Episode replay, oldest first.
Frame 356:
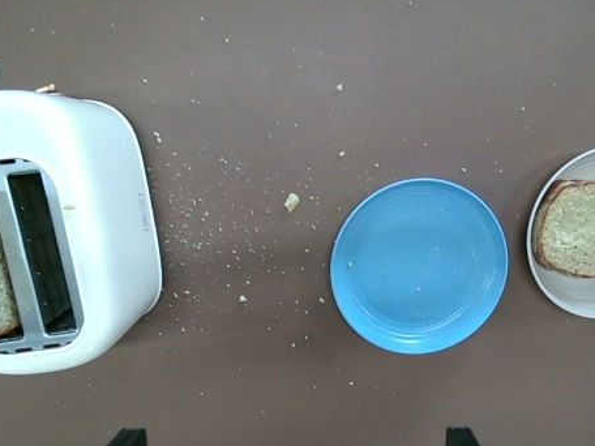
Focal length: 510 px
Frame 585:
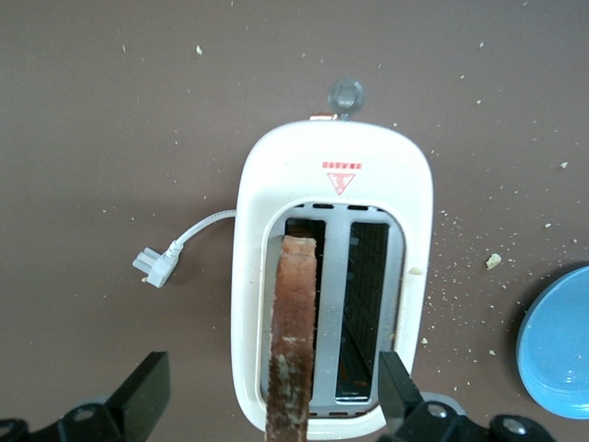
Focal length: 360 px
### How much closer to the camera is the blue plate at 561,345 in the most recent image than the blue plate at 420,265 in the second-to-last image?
13.1 centimeters

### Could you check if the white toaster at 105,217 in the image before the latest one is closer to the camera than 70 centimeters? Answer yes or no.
yes

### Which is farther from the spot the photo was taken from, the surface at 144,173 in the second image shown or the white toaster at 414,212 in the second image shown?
the surface at 144,173 in the second image shown

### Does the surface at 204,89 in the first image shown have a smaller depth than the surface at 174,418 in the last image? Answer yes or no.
no

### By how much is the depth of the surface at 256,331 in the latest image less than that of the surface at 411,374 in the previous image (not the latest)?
35.4 centimeters

